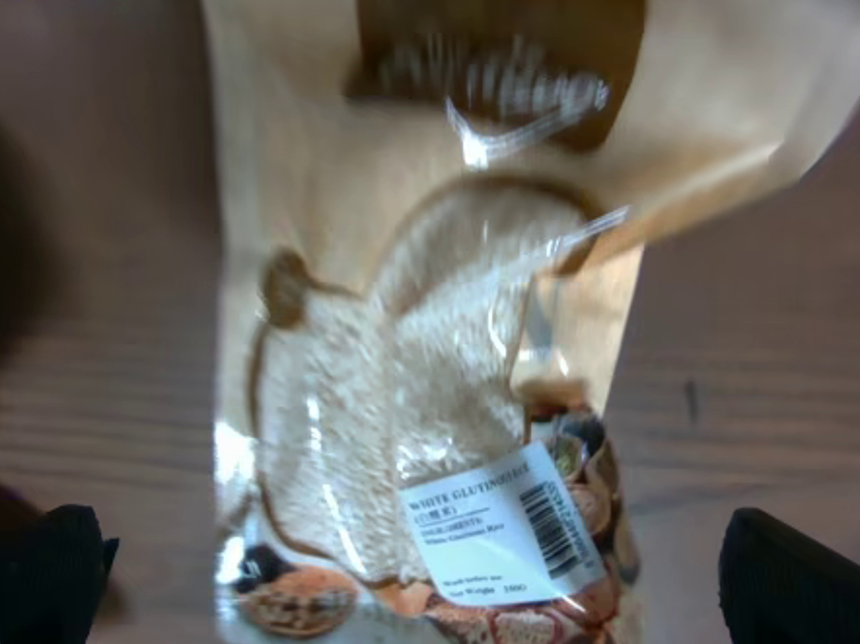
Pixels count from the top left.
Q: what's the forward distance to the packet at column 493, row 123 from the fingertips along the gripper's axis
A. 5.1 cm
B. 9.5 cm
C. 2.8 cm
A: B.
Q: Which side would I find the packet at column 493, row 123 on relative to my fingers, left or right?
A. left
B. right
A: B.
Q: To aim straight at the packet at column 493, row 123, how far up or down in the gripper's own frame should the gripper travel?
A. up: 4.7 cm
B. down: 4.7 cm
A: A.
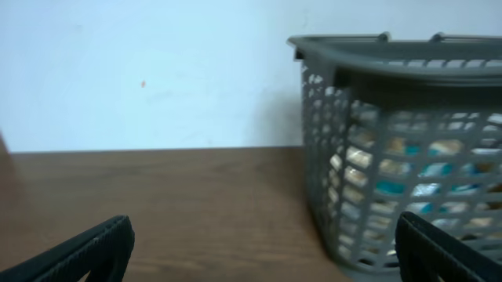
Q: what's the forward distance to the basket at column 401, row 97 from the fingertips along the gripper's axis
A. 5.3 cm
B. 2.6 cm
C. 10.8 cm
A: C.
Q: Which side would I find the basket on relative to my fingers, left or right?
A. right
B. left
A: A.
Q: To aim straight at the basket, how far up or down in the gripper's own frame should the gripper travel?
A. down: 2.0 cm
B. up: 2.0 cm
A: B.
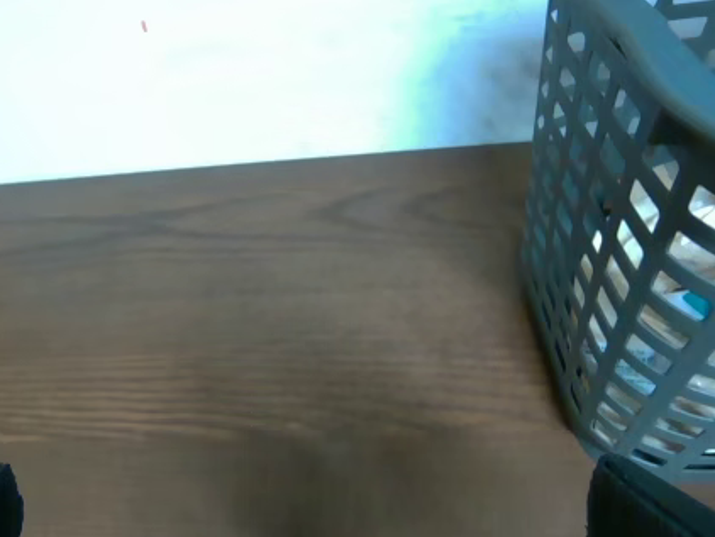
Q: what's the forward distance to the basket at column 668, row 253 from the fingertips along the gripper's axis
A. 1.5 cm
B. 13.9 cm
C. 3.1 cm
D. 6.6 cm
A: B.
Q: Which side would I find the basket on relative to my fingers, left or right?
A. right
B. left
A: A.
